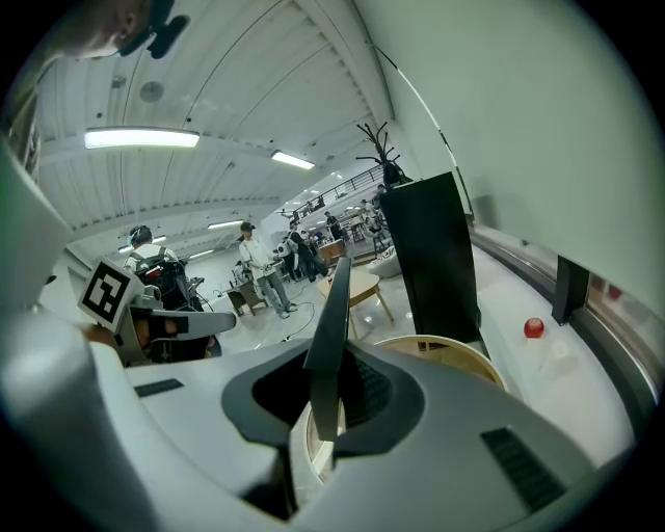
From where the camera stands, is the surface at (293, 293) or the surface at (300, 200) closer? the surface at (293, 293)
Depth of the surface at (262, 184) from the viewer? (Unit: m) 3.57 m
closer one? the surface at (439, 163) / the surface at (425, 290) the surface at (425, 290)
Camera-to-surface at (404, 322) range? (Unit: m) 1.32 m
Could you tell me how far apart the surface at (300, 200) and the surface at (262, 184) really are? (Unit: m) 1.26 m
